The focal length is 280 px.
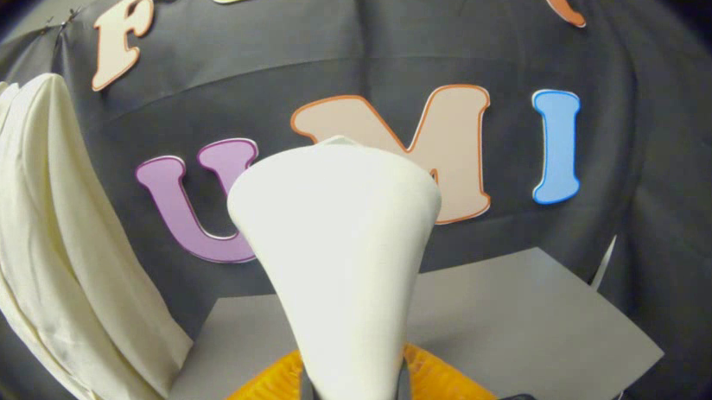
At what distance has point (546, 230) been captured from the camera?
0.520m

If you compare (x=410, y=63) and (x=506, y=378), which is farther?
(x=410, y=63)

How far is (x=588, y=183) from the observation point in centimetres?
48.5

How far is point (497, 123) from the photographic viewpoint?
0.447 m

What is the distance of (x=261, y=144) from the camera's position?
0.452m

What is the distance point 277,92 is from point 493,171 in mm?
415

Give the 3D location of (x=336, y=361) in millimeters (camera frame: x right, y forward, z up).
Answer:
(-7, 86, -68)

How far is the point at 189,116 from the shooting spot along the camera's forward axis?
1.396 ft

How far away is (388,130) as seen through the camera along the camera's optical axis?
17.51 inches

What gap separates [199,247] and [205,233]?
0.157 ft

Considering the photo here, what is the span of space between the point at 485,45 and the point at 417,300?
52.6 centimetres

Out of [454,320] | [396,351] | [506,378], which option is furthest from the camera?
[454,320]

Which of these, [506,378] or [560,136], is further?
[560,136]

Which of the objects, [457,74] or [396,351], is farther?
[457,74]

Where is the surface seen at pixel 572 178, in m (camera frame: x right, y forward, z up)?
(0.483, 0.483, 0.070)

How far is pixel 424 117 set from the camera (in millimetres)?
441

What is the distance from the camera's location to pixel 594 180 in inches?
18.89

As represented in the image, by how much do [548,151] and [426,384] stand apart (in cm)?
56.6

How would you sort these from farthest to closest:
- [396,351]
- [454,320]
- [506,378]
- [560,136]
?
[560,136], [454,320], [506,378], [396,351]

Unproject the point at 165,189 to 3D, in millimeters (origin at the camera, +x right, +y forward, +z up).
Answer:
(-399, 485, 36)

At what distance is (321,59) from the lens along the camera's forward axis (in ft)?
1.333

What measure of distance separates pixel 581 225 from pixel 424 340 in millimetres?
543

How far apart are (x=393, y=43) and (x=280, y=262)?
18.05 inches
